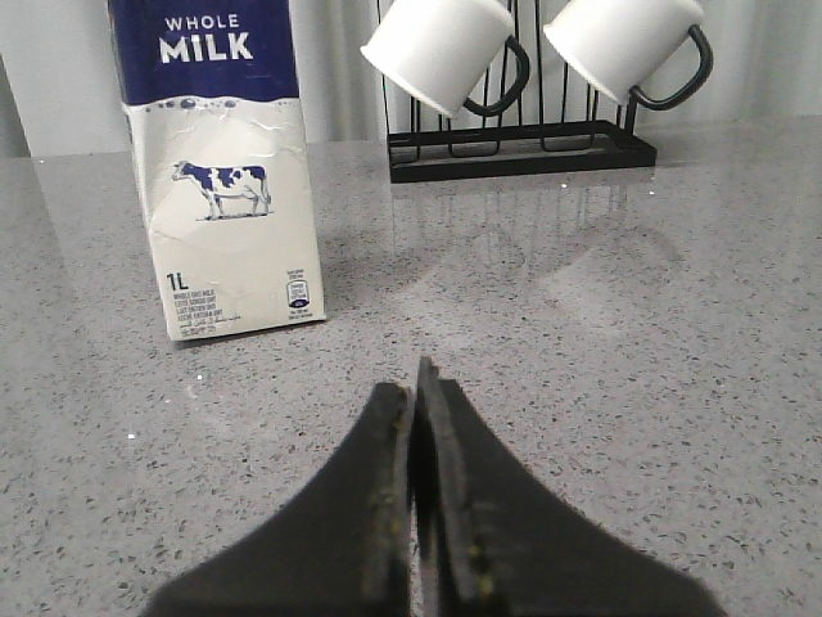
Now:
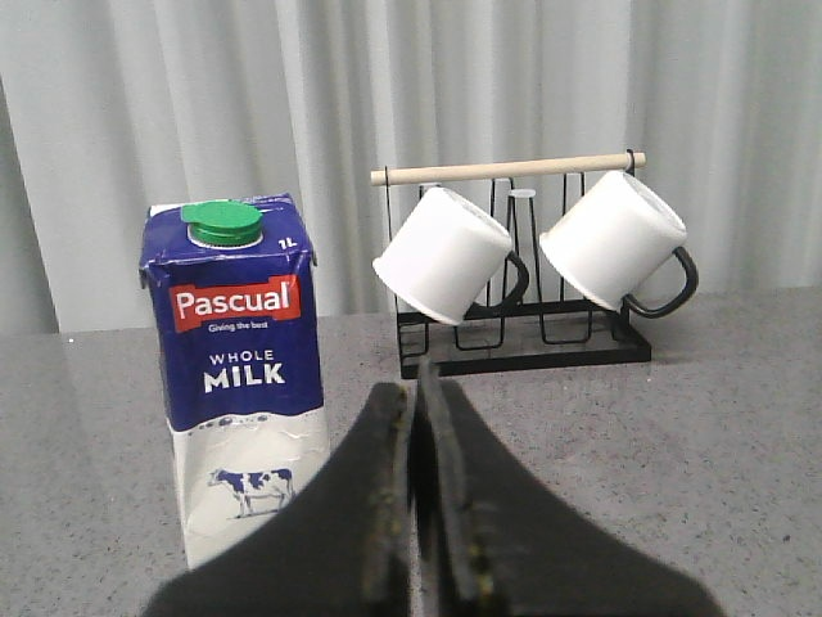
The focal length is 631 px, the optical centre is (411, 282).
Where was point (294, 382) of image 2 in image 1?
[264, 59]
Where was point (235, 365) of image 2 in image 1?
[195, 34]
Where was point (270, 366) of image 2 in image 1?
[235, 36]
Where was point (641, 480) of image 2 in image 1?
[642, 245]
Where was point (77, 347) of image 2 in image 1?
[47, 167]
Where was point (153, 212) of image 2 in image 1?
out of view
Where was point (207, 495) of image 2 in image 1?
[172, 190]
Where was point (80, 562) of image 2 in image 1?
[46, 307]
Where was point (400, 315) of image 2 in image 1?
[390, 135]
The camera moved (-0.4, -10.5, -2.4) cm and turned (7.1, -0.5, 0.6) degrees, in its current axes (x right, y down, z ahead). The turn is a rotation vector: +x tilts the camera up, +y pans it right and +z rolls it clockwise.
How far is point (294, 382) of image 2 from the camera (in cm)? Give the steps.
Match in image 1: (264, 59)
Lens distortion: small
With the camera's turn undone = (264, 59) rotated by (-7.1, 0.5, -0.6) degrees = (273, 145)
Shift in y = 145 - 382 = -237 px
Pixels from centre = 145 - 282 = -137 px
Depth = (focal length * move down - pixels from centre * move ahead) / shift = (631 * (-10.5) - (-137) * (-2.4)) / (-237) = (-6625.5 - 328.8) / (-237) = -6954.3 / (-237) = 29.3 cm
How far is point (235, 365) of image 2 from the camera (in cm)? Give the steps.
Match in image 1: (195, 34)
Lens distortion: small
With the camera's turn undone = (195, 34) rotated by (-7.1, 0.5, -0.6) degrees = (207, 123)
Shift in y = 123 - 365 = -242 px
Pixels from centre = 123 - 282 = -159 px
Depth = (focal length * move down - pixels from centre * move ahead) / shift = (631 * (-10.5) - (-159) * (-2.4)) / (-242) = (-6625.5 - 381.6) / (-242) = -7007.1 / (-242) = 29.0 cm
